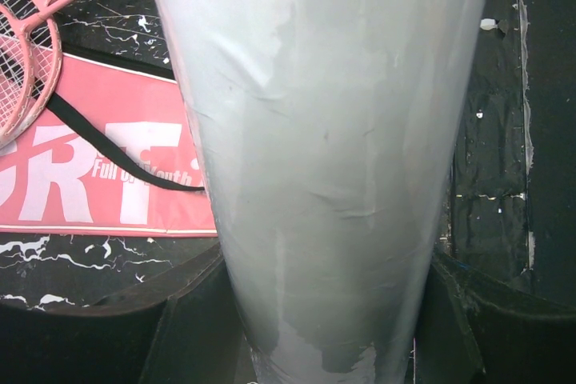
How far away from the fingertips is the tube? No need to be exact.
About 10cm.

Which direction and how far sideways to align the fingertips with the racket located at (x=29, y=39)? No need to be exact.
Left 33cm.

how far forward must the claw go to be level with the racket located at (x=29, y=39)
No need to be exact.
About 28cm.

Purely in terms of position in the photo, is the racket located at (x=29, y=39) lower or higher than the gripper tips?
Higher.

